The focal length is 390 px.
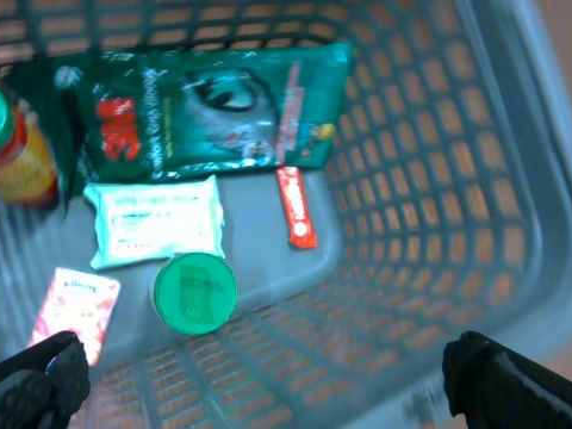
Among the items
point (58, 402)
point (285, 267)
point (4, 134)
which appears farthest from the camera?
point (285, 267)

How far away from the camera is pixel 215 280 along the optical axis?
0.30m

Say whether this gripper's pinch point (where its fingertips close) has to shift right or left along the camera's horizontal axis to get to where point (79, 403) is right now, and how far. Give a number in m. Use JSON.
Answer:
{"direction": "left", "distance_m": 0.047}

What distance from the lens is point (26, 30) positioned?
23.0cm

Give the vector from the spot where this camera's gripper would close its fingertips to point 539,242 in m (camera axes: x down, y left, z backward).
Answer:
(-0.016, -0.168, -0.159)

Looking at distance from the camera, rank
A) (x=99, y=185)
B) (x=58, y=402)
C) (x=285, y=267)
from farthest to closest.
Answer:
(x=285, y=267) → (x=99, y=185) → (x=58, y=402)

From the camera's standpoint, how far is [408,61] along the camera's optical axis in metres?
0.31

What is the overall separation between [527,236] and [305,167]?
0.22 m

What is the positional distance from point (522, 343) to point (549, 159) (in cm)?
11.3

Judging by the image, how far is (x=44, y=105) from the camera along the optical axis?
0.927ft

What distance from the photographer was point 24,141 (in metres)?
0.23

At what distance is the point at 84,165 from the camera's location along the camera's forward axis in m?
0.33

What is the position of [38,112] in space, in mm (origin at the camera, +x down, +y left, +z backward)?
(-77, 187, -284)

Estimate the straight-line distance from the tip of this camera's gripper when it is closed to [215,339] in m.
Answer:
0.27

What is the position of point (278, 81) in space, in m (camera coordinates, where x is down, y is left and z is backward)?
(-0.113, 0.007, -0.330)

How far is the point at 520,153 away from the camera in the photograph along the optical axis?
0.26 metres

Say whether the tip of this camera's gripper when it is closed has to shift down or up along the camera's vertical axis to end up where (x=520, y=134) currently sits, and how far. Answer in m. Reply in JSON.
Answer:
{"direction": "up", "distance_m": 0.086}

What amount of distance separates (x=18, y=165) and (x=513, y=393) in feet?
0.91

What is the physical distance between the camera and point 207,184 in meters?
0.38

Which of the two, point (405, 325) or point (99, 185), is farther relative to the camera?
point (99, 185)

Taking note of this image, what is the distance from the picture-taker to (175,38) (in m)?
0.28

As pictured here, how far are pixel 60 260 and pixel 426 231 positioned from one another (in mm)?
328

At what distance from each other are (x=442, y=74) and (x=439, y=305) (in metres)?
0.17

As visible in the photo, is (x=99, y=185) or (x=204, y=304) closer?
(x=204, y=304)

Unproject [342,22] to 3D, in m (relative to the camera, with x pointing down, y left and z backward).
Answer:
(-0.154, -0.045, -0.310)

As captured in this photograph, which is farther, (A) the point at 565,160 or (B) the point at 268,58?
(B) the point at 268,58

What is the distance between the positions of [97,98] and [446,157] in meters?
0.27
